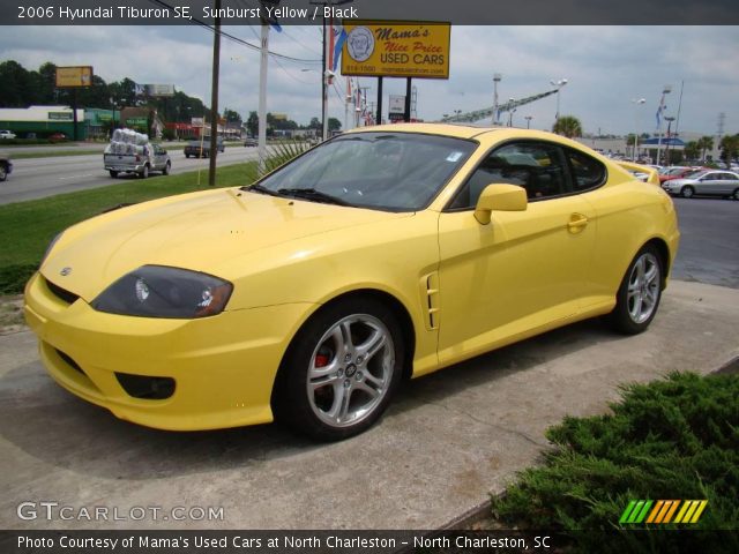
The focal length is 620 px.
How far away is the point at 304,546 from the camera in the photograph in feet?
7.00

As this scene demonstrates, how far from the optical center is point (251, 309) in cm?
248

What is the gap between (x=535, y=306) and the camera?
370 cm

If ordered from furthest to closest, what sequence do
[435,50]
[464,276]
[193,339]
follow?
1. [435,50]
2. [464,276]
3. [193,339]

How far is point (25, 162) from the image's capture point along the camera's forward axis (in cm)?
3306

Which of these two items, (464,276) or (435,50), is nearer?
(464,276)

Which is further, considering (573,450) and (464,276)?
(464,276)

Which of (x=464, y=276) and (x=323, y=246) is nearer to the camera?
(x=323, y=246)

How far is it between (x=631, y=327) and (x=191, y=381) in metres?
3.35

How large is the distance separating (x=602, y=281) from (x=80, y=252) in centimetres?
317

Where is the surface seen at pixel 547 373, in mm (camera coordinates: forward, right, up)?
(3795, 1087, -588)

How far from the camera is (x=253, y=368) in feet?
8.27

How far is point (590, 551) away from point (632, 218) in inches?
113

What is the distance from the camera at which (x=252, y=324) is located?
98.0 inches

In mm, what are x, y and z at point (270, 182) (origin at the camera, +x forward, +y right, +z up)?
(4020, -637, 608)

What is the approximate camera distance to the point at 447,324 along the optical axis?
3.18m

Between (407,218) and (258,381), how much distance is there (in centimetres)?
112

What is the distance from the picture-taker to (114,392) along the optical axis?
255cm

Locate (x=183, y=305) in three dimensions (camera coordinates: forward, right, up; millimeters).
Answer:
(2445, -732, -111)

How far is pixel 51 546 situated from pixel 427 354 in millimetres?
1800

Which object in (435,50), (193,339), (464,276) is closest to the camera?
(193,339)

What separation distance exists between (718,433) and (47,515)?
263 cm

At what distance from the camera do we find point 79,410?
3084 mm
